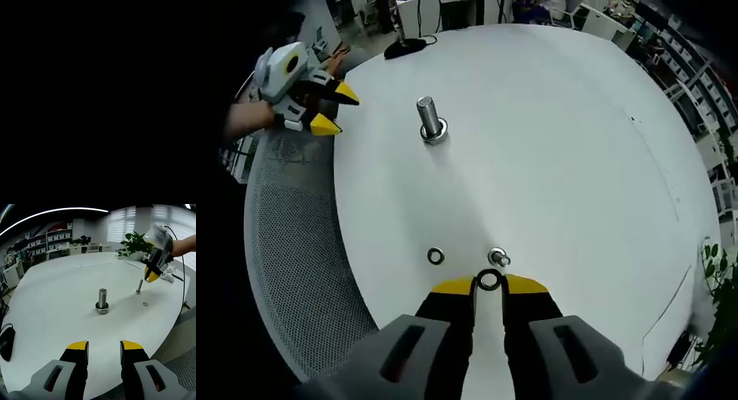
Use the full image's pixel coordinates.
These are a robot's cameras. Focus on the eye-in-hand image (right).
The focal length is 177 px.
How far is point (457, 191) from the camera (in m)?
0.206
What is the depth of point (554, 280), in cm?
18.0
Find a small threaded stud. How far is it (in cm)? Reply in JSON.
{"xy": [498, 256], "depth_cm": 18.7}
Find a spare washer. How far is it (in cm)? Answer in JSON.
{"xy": [435, 256], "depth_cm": 18.6}
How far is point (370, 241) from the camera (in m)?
0.189
